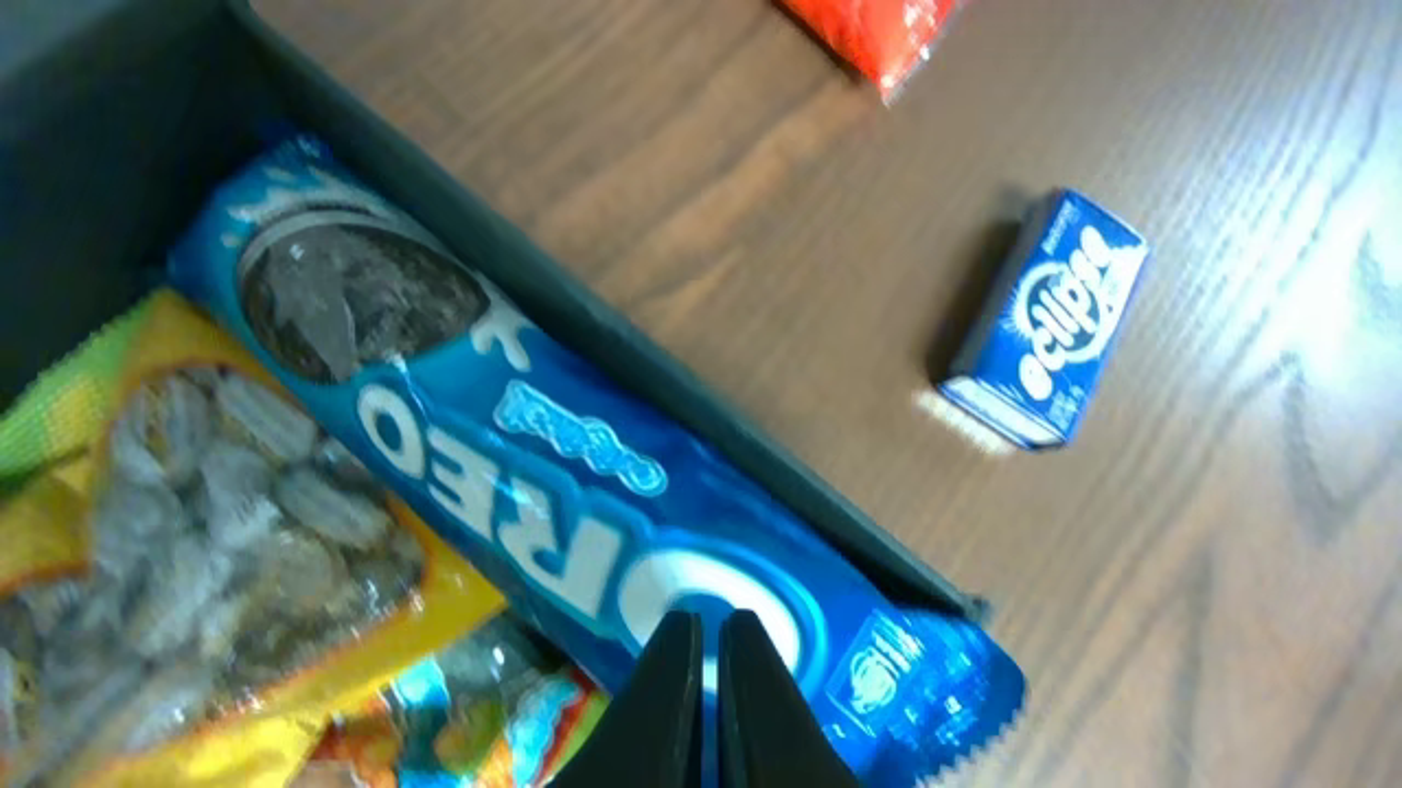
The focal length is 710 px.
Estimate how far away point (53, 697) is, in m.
0.126
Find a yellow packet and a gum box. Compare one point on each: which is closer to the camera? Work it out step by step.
Yellow packet: at (198, 526), depth ~ 13.9 cm
Gum box: at (1048, 318), depth ~ 21.4 cm
Comparison: 13.9 < 21.4
Answer: yellow packet
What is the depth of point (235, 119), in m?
0.142
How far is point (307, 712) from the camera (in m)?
0.142
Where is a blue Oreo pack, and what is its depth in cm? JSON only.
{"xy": [548, 473], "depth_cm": 12.2}
